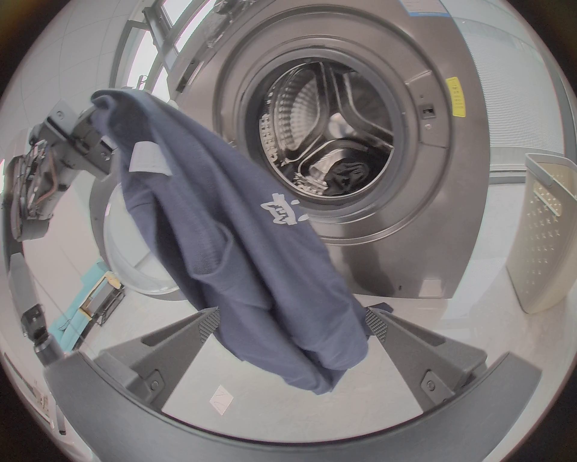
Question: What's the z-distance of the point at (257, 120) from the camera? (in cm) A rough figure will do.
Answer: 30 centimetres.

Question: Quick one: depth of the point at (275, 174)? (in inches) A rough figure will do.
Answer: 16 inches.

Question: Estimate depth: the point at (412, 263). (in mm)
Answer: 288 millimetres.

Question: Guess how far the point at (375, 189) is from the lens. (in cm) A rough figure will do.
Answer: 24 centimetres.

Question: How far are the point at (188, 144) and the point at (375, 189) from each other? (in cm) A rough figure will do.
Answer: 27 centimetres.

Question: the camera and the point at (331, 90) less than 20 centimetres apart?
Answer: Nope.

